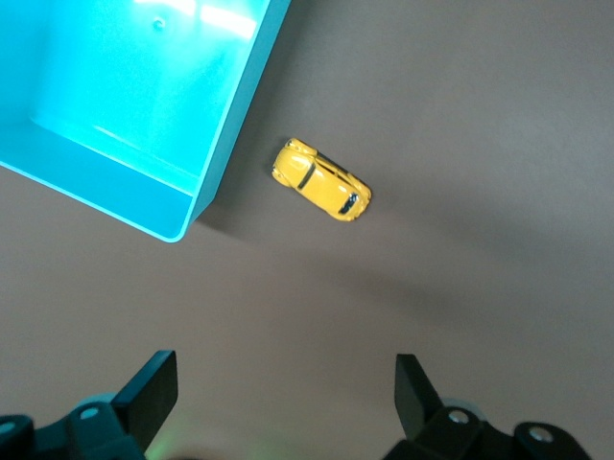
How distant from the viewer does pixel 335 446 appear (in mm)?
512

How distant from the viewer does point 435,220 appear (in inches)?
15.82

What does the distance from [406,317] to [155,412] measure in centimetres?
35.5

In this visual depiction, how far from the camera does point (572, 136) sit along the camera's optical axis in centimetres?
36.3

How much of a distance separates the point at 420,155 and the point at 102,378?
1.658ft

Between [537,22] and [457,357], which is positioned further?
[457,357]

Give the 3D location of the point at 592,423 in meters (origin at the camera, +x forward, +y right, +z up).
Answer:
(0.465, 0.355, -0.238)

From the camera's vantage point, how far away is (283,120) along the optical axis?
0.383m

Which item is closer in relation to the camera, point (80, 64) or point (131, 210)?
point (131, 210)

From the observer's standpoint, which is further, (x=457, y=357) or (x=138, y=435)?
(x=457, y=357)

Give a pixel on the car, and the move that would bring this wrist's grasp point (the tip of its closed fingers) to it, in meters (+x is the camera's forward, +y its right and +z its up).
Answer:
(320,192), offset (0.207, 0.021, 0.104)

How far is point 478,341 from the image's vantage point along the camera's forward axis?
0.443 metres

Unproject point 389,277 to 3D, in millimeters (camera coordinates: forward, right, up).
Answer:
(427, 91, -50)

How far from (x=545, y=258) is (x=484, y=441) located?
0.371 meters

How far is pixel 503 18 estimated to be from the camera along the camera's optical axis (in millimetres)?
337

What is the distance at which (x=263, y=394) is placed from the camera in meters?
0.494

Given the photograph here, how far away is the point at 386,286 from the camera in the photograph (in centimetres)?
43.0

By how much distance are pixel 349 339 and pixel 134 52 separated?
396mm
